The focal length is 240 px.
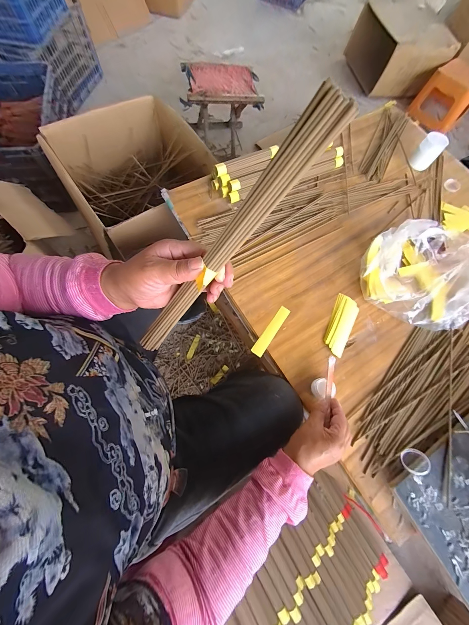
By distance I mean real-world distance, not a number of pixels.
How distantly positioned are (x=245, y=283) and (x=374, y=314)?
27.1 cm

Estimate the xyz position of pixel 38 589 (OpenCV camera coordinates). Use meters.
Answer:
(-0.113, 0.160, 0.136)

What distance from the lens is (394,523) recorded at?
0.366m

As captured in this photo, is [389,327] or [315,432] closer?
[315,432]

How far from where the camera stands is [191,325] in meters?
0.876

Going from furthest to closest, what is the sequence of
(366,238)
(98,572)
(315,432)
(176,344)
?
(176,344) → (366,238) → (315,432) → (98,572)

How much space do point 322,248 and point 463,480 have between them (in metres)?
0.465

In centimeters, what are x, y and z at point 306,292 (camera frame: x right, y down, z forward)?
(15.0, -4.1, 49.0)

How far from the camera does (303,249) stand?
52.1cm

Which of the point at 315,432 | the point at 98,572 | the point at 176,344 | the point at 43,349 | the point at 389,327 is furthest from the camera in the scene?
the point at 176,344

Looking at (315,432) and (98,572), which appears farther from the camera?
(315,432)

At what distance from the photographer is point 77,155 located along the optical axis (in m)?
0.746

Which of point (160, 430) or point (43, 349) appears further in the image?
point (160, 430)

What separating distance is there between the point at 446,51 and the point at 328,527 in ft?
7.326

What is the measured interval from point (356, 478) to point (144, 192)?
82.5 centimetres

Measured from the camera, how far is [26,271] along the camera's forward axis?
0.924ft

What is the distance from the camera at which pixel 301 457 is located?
1.068ft

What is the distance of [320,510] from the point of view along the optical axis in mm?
649

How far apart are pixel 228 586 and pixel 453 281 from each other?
0.608 meters

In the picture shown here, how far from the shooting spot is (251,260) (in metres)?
0.501

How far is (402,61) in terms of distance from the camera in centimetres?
125.7

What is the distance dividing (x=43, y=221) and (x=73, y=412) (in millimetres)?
570

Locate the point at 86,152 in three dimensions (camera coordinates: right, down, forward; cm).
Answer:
(-47.5, -51.5, 76.1)
